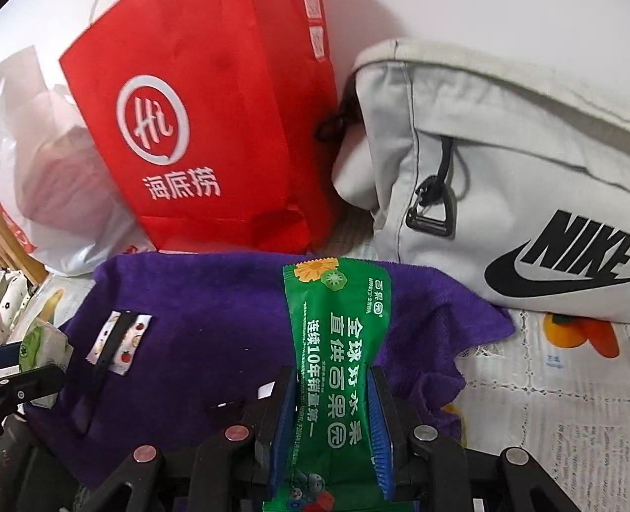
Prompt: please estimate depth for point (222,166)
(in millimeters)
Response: Roughly 221 mm

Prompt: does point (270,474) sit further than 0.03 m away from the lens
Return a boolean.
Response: True

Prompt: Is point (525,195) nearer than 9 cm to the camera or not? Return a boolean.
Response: False

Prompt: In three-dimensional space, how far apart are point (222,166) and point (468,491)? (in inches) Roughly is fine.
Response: Roughly 9 in

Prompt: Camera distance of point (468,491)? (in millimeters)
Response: Roughly 44 mm

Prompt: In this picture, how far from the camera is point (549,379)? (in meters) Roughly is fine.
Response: Roughly 0.15 m

